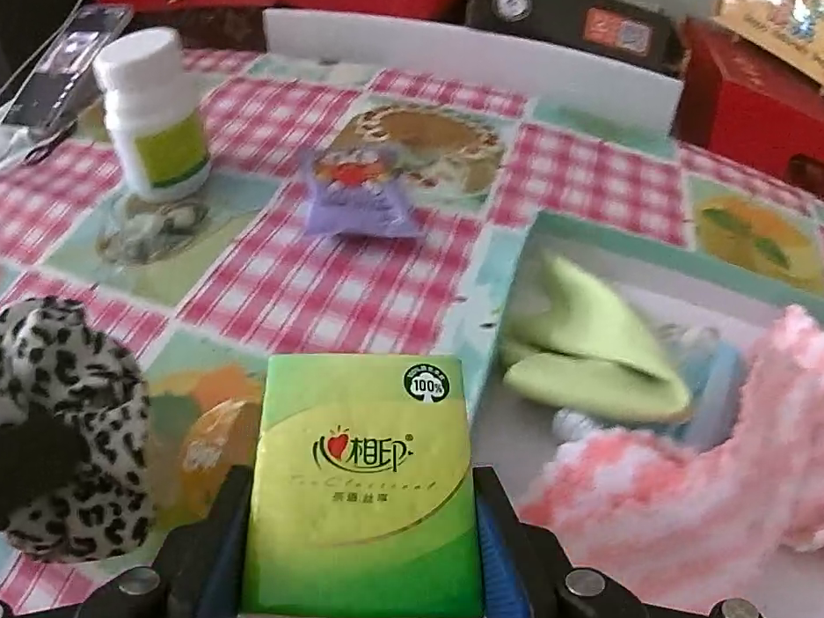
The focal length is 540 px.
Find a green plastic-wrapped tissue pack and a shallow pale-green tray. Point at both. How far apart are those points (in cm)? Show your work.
Green plastic-wrapped tissue pack: pixel (359, 491), depth: about 10.2 cm
Shallow pale-green tray: pixel (609, 236), depth: about 24.3 cm
Gap in the image plane: about 14.8 cm
Depth gap = 24.3 - 10.2 = 14.1 cm
Straight-line distance = sqrt(gap in the image plane^2 + depth gap^2) = sqrt(14.8^2 + 14.1^2) = 20.4 cm
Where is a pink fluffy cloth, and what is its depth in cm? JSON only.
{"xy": [776, 421], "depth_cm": 15.4}
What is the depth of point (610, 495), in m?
0.151
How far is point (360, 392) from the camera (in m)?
0.115
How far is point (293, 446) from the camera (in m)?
0.108
